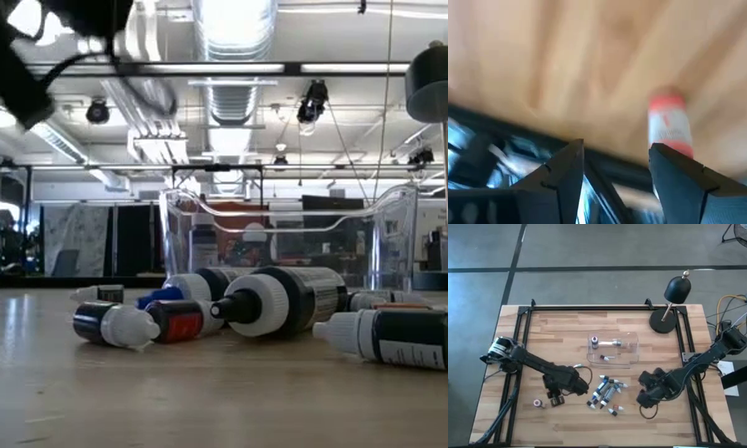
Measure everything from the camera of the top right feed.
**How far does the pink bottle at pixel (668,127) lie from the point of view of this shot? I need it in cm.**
about 18 cm

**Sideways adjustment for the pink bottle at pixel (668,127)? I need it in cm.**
5 cm right

